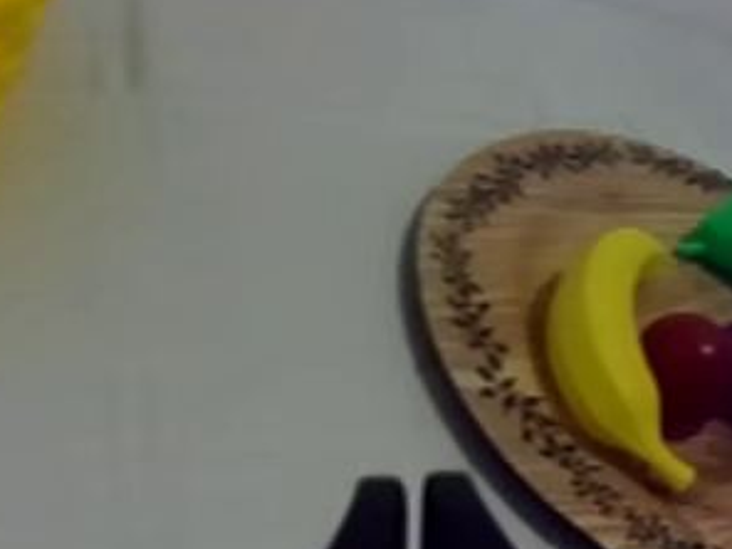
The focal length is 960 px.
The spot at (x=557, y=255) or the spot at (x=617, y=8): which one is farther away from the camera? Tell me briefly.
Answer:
the spot at (x=617, y=8)
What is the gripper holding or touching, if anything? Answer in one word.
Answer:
Nothing
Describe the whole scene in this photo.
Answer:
A round wooden board with a dark leafy border sits on a pale surface at the right, holding a yellow banana, a round dark red item and part of something green. Something bright yellow shows in the top left corner. Two dark gripper tips are visible at the bottom edge.
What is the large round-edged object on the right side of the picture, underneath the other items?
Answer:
A wooden board with a leafy border
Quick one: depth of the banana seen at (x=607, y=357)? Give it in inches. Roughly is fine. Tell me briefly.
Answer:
15 in from the camera.
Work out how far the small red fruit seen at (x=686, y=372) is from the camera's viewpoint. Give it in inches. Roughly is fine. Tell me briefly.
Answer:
The small red fruit seen at (x=686, y=372) sits about 15 in away.
